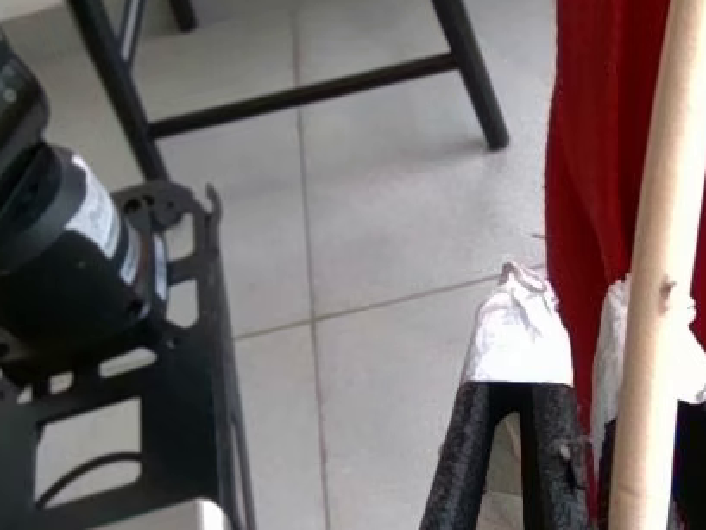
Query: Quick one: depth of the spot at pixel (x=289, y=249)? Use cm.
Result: 131.9 cm.
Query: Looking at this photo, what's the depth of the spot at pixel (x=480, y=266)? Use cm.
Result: 122.1 cm.
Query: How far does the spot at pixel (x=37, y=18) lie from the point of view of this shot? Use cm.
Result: 177.2 cm.
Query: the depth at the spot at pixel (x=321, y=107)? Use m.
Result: 1.463 m.
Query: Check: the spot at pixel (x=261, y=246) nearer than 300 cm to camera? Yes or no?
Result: Yes.
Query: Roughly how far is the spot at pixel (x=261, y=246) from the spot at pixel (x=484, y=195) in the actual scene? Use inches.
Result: 10.5 in.
